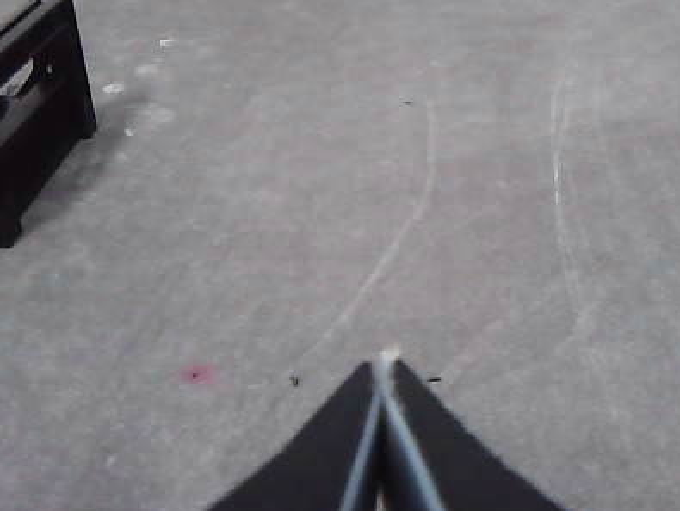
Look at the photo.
Q: Given 700 mm, is the spot at pixel (532, 319) nearer the camera than that? Yes or no?
A: Yes
Q: Figure out the depth difference between the spot at pixel (28, 164) and the closer spot at pixel (436, 410)
(in millimeters)
A: Approx. 267 mm
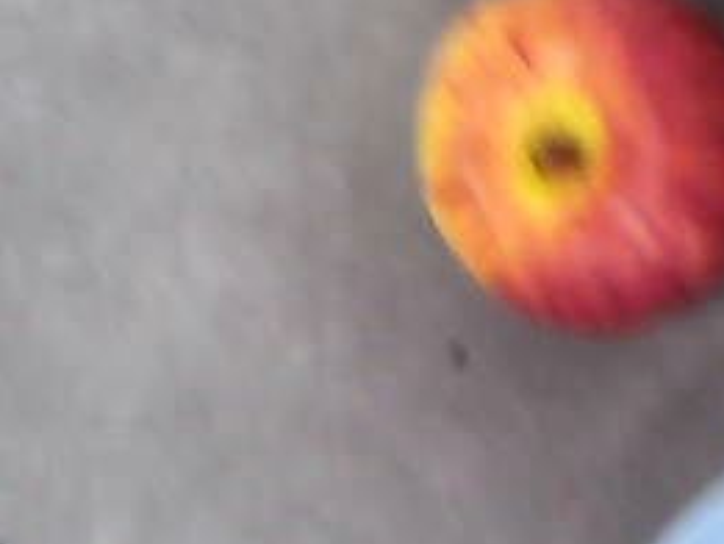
Q: Given 100 mm, is the spot at pixel (672, 101) nearer the camera than that? Yes or no?
A: No
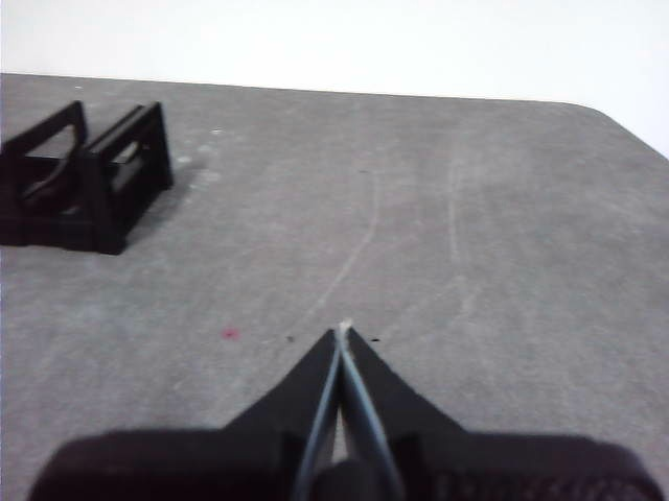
Q: Given 200 mm, is the spot at pixel (326, 376) nearer the camera than that? Yes or no?
A: Yes
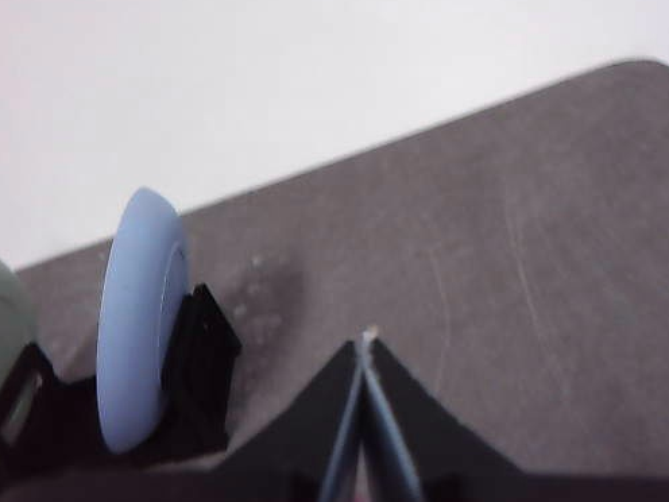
Q: Given 2000 mm, is the spot at pixel (86, 200) nearer the camera than that? Yes or no?
A: Yes
